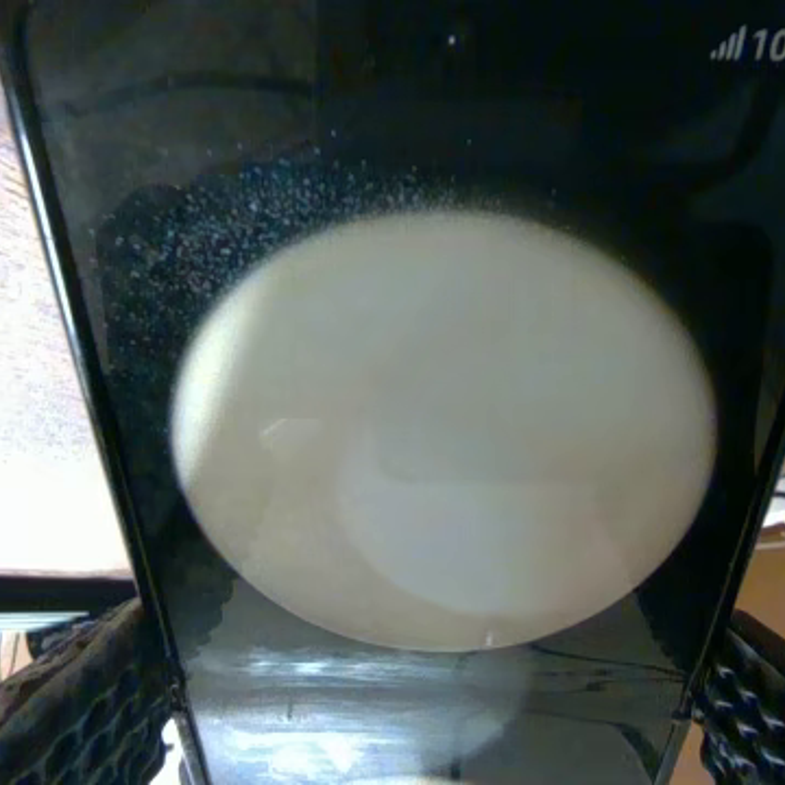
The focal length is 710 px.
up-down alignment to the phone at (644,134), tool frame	0.066 metres up.
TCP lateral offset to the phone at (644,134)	0.017 metres right.
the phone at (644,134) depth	0.058 metres.
